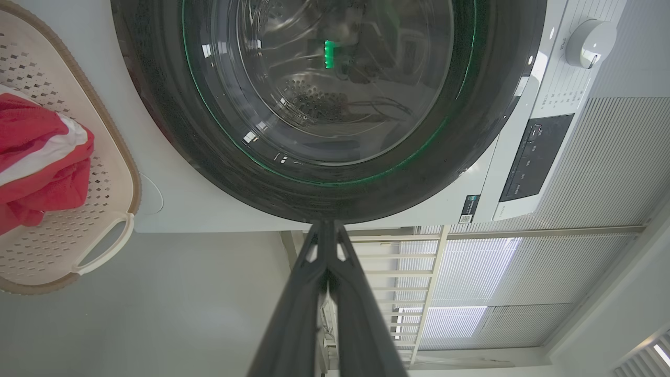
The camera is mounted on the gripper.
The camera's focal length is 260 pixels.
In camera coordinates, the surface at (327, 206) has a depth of 41.6 cm.
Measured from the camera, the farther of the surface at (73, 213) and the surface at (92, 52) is the surface at (73, 213).
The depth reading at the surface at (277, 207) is 42.0 cm.
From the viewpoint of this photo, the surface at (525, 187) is 46.6 cm away.
